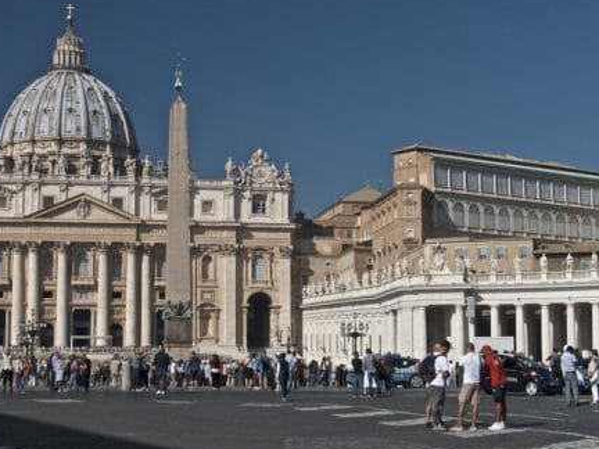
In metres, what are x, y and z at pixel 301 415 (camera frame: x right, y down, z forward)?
(0.04, 3.83, 24.39)

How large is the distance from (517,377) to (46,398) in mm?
13959

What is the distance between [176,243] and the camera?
41910mm

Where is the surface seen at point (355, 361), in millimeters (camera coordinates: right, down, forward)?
(1654, 4024, 35696)

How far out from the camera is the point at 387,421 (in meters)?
21.9

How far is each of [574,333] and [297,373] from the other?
20.1m

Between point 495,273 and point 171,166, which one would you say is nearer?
point 171,166

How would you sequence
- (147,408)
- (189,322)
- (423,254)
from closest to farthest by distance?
(147,408)
(189,322)
(423,254)

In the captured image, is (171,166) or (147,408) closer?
(147,408)

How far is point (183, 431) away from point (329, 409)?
7.48 meters

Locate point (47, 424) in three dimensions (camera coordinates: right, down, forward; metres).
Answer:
(-4.46, 3.55, 21.61)

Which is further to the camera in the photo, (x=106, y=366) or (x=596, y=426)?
(x=106, y=366)

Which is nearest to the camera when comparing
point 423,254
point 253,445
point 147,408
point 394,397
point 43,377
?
point 253,445

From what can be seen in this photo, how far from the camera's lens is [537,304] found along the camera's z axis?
212ft

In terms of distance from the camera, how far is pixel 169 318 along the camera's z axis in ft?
136

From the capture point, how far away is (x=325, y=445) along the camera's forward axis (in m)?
16.6

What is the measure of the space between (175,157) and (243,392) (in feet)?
29.3

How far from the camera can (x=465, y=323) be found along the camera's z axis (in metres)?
64.8

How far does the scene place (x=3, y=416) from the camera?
24510 mm

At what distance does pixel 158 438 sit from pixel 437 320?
166 feet

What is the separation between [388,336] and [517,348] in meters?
9.55

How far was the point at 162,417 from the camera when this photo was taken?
23592mm

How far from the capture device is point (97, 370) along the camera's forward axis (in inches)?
2487
